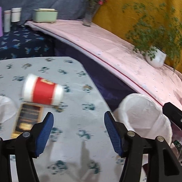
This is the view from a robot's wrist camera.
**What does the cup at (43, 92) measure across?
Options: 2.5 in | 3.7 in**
2.5 in

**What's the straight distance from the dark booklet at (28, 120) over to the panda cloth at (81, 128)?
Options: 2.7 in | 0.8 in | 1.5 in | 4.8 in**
4.8 in

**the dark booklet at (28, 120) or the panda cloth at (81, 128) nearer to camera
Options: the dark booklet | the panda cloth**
the dark booklet

